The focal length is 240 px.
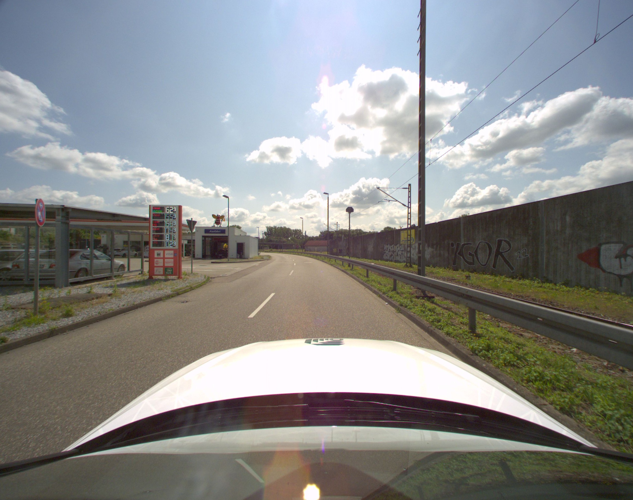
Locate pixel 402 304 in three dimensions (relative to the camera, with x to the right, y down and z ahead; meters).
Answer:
(2.03, 1.38, 5.90)

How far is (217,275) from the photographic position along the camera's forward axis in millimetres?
15086

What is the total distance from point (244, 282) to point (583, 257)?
48.2 ft

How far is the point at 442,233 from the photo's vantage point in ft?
66.4

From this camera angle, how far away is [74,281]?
903 centimetres

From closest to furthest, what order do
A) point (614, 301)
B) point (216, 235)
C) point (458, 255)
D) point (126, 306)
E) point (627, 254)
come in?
1. point (126, 306)
2. point (614, 301)
3. point (627, 254)
4. point (458, 255)
5. point (216, 235)

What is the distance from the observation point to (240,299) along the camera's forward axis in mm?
7370

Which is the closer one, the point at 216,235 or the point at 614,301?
the point at 614,301

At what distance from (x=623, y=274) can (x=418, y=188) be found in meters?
8.40

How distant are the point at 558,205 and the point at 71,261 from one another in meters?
20.6

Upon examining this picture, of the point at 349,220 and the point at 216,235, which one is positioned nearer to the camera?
the point at 349,220

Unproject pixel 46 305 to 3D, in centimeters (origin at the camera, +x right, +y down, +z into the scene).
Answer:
(-617, 126, 532)

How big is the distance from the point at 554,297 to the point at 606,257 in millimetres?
3375

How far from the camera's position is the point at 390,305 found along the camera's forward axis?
642cm

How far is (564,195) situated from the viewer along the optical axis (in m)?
10.6

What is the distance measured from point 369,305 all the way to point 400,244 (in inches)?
918

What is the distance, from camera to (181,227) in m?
11.7

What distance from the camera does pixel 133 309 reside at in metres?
6.52

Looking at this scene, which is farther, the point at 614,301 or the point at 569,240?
the point at 569,240

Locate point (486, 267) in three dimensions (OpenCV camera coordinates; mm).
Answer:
(10638, 1229, 15258)

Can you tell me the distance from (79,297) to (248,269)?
1199 centimetres

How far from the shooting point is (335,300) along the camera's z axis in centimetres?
690

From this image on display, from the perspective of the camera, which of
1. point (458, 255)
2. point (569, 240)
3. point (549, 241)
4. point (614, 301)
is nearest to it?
point (614, 301)
